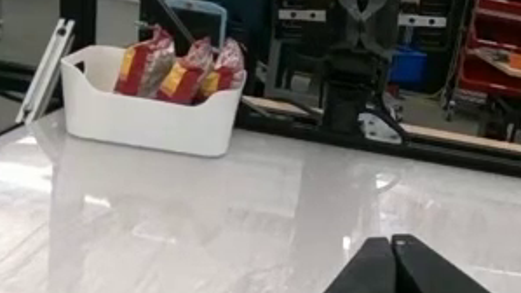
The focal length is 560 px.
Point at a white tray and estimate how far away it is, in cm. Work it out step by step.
Pixel: (114, 117)
Edges: (63, 87), (233, 114)
Apparent span = sqrt((233 - 63)^2 + (114 - 87)^2) = 172 px
Physical span: about 18.1 cm
Distance = focal length * physical span / apparent span = 560 * 18.1 / 172 = 58.9 cm
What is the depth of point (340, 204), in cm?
57.4
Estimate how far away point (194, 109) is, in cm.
60.0
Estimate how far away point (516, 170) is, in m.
0.761
